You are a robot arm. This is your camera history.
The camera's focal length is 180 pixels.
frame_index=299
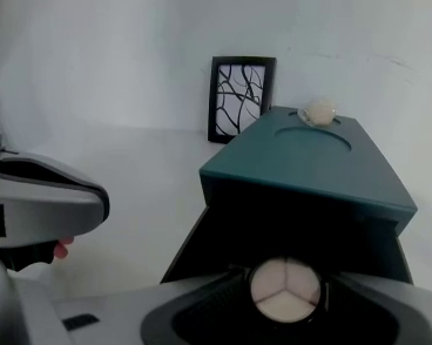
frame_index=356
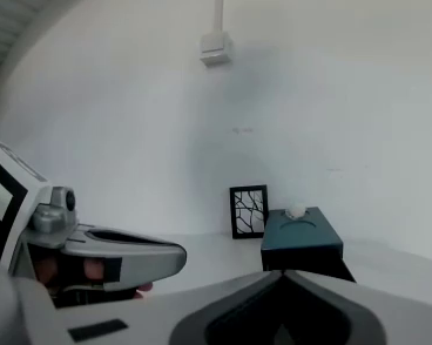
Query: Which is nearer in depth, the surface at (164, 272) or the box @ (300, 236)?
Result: the surface at (164, 272)
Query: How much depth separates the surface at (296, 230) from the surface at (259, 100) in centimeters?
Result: 16.5 cm
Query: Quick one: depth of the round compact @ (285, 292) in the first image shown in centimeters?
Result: 8.3 cm
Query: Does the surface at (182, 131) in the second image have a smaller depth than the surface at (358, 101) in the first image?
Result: no
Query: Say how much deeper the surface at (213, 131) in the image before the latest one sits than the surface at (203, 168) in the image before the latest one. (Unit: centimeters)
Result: 21.3 cm
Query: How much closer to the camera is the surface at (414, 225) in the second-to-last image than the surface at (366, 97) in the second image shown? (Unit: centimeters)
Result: 26.0 cm
